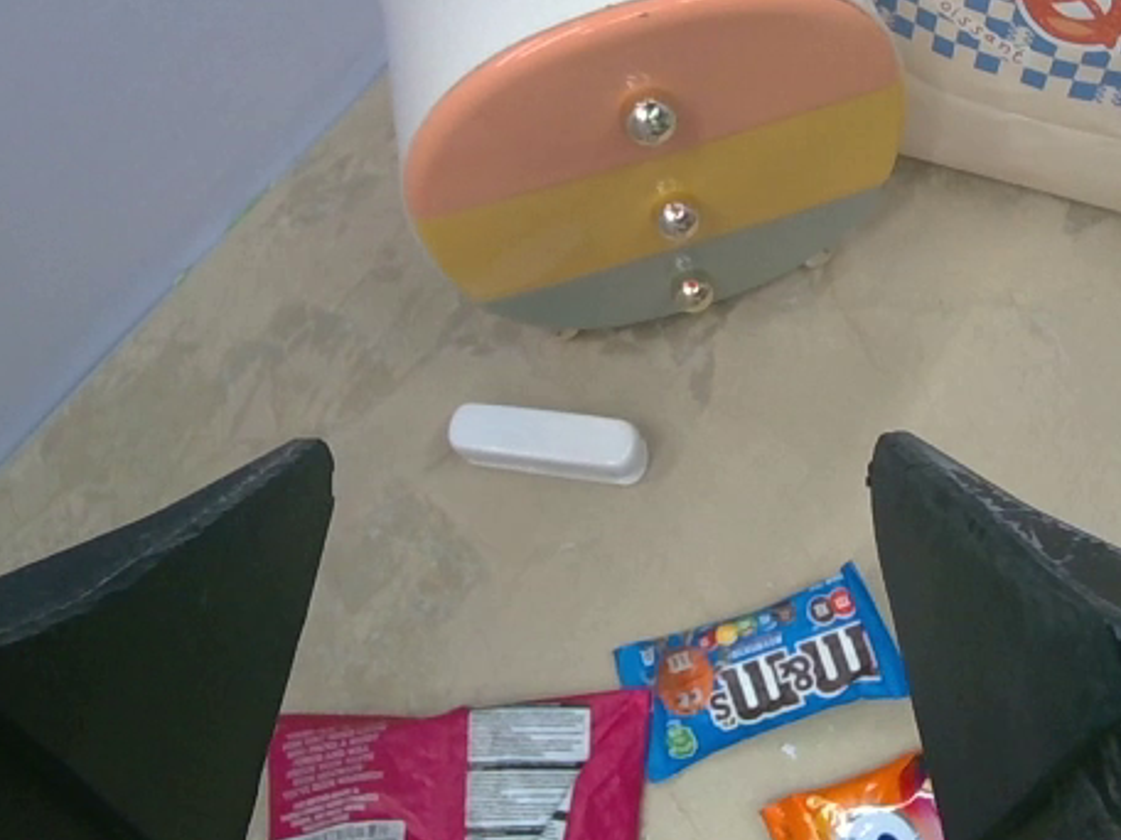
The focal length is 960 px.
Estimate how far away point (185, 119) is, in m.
0.599
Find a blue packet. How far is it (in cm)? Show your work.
Position in the image: (741, 679)
Edges: (739, 616), (777, 725)
Apparent size = √((777 - 739)² + (725 - 616)²) = 115 px
Physical size ≈ 5.2 cm
Depth = focal length · physical size / apparent size = 960 · 5.2 / 115 = 43.4 cm
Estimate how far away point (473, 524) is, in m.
0.531
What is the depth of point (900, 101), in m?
0.428
